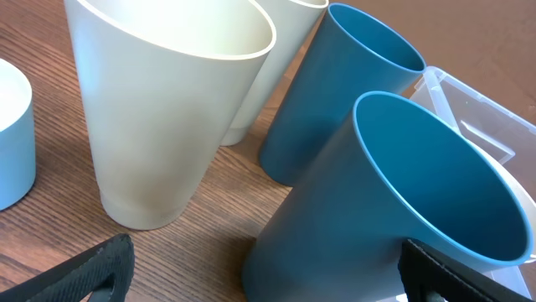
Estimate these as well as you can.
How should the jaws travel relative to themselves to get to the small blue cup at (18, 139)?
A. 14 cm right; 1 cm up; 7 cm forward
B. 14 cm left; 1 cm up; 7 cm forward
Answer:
B
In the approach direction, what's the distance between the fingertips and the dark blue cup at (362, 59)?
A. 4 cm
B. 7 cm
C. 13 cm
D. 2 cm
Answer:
C
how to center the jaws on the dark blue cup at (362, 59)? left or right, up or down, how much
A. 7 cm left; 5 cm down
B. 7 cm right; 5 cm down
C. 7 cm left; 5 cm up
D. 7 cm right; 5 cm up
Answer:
D
